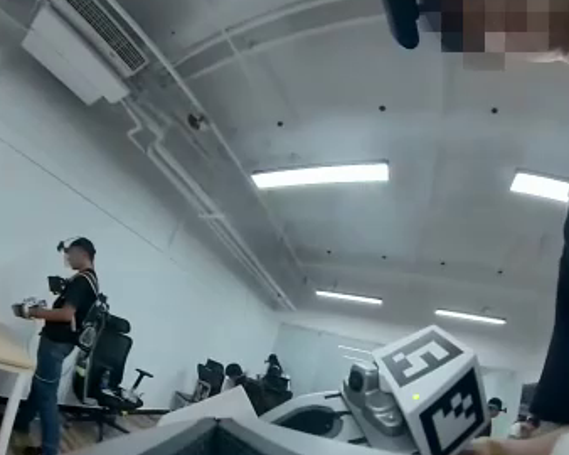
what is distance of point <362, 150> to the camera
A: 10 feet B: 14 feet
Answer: A
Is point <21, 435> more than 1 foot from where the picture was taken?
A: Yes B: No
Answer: A
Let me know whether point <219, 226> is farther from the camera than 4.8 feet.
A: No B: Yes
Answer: B
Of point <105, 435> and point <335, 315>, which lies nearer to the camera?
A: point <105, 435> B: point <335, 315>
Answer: A
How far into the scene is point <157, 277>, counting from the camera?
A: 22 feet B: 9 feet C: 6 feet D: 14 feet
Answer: B
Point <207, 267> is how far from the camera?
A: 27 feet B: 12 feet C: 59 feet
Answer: B
